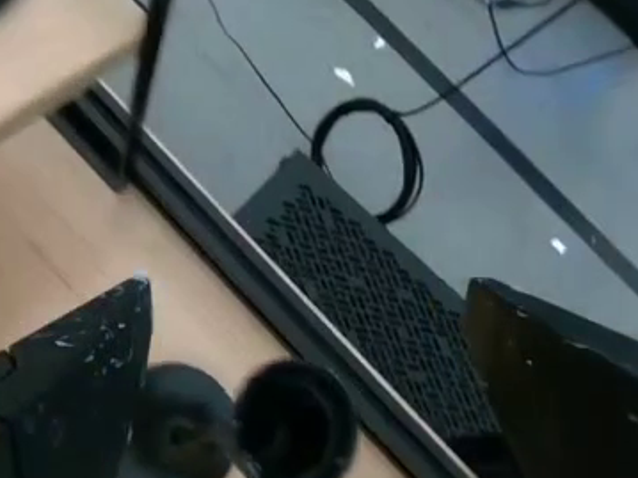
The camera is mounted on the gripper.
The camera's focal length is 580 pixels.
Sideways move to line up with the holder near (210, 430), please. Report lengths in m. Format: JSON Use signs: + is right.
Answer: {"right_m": -0.029}
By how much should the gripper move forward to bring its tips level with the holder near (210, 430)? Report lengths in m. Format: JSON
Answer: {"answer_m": 0.117}
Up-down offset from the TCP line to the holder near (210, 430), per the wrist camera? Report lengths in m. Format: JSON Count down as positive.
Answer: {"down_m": 0.137}
